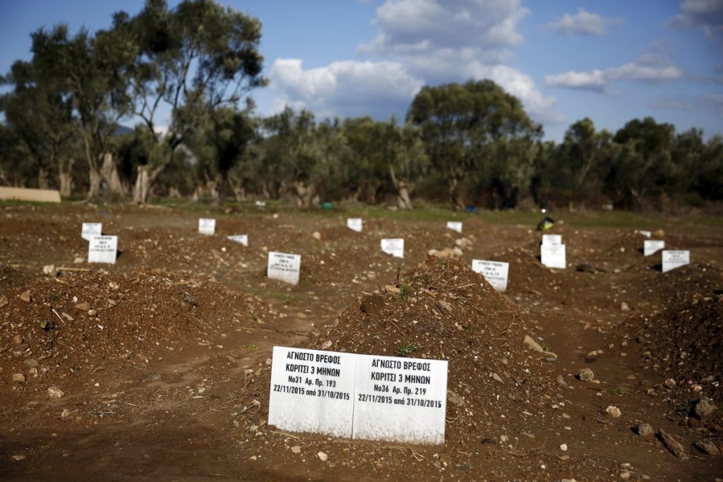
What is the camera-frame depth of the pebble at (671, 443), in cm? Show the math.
Opposite edges: (657, 432), (686, 457)
Actual size parallel to the image plane ≈ 37.1 cm
Size in the image = √((686 − 657)² + (457 − 432)²) = 38 px
Focal length ≈ 610 px
Distance = focal length × actual size / size in the image = 610 × 37.1 / 38 = 595.6 cm
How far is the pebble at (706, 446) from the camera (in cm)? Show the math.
Opposite edges: (693, 443), (722, 453)
Actual size parallel to the image plane ≈ 29.8 cm
Size in the image = √((722 − 693)² + (453 − 443)²) = 31 px
Distance = focal length × actual size / size in the image = 610 × 29.8 / 31 = 586.4 cm
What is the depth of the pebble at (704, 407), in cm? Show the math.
Opposite edges: (711, 401), (696, 416)
Actual size parallel to the image plane ≈ 22.8 cm
Size in the image = √((711 − 696)² + (416 − 401)²) = 21 px
Distance = focal length × actual size / size in the image = 610 × 22.8 / 21 = 662.3 cm
